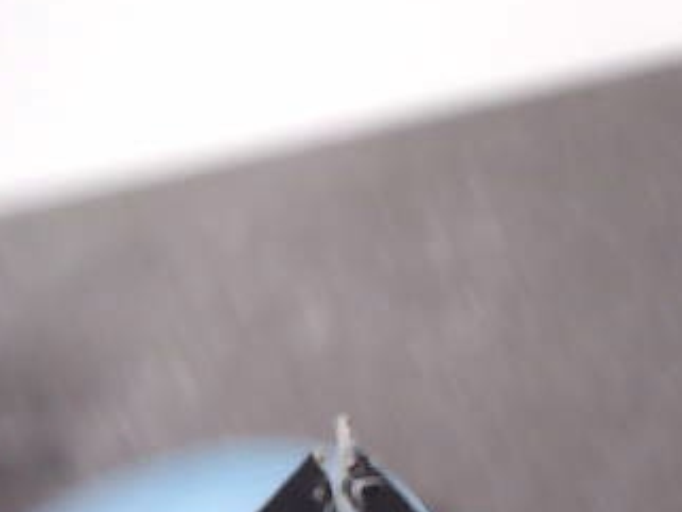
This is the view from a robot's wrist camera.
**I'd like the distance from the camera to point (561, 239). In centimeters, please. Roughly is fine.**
About 53 cm from the camera.

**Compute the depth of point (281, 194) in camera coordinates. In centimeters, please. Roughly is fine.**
Its depth is about 74 cm.

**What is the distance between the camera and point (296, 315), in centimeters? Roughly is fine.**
54 cm or so.

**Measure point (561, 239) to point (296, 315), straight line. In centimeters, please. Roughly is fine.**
About 15 cm apart.

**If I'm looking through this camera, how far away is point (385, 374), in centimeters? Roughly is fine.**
That's 45 cm.

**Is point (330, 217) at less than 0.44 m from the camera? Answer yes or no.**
no

